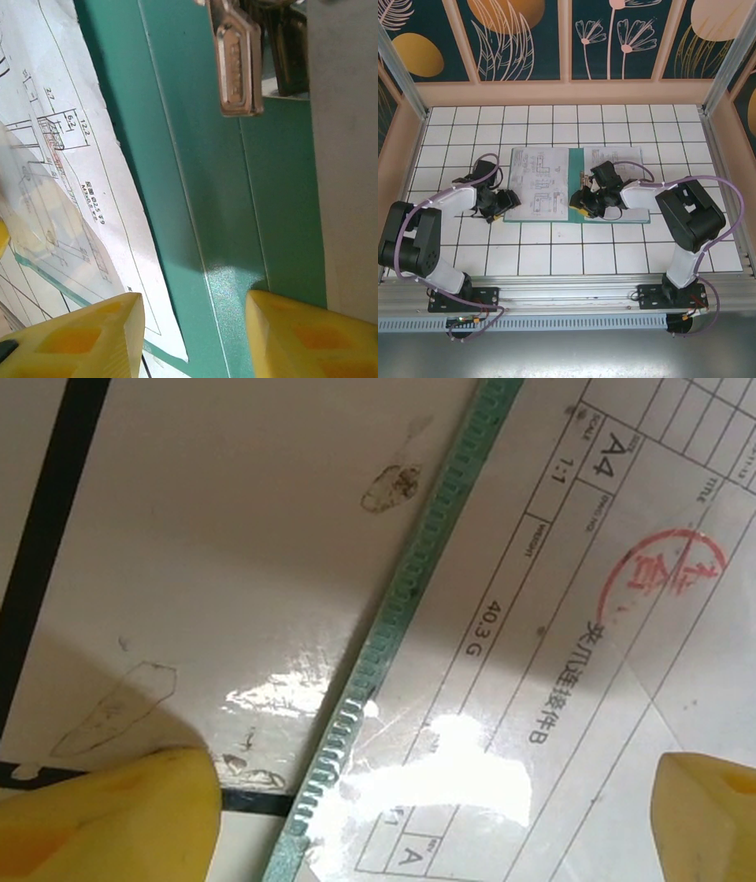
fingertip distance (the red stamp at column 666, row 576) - 49 mm
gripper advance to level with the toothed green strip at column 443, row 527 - 12 mm
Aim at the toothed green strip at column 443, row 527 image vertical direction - up
